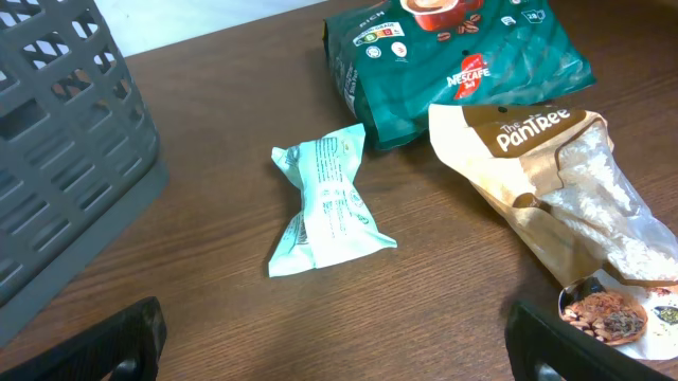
Q: From where the camera sits, does the point at (323, 221) lie nearer than the point at (465, 39)?
[A] No
[B] Yes
A: B
Q: Where along the depth axis is the point at (656, 345), counting from the camera?
[A] 9.0cm
[B] 4.7cm
[C] 17.5cm
[D] 2.4cm
A: C
Q: What's the spatial distance between the point at (465, 39) and the point at (656, 345)?
[A] 54.1cm
[B] 11.7cm
[C] 5.4cm
[D] 25.1cm
A: D
Q: Tell me if the point at (485, 123) is farther away than the point at (451, 332).
[A] Yes
[B] No
A: A
Q: Need depth of the point at (56, 188) from the camera.
[A] 38.6cm
[B] 22.8cm
A: B
Q: Distance of the point at (378, 288) from the lens?
[A] 45.7cm
[B] 22.9cm
A: B
Q: dist the point at (485, 123) to the point at (378, 288)?
[A] 16.1cm
[B] 31.6cm
A: A
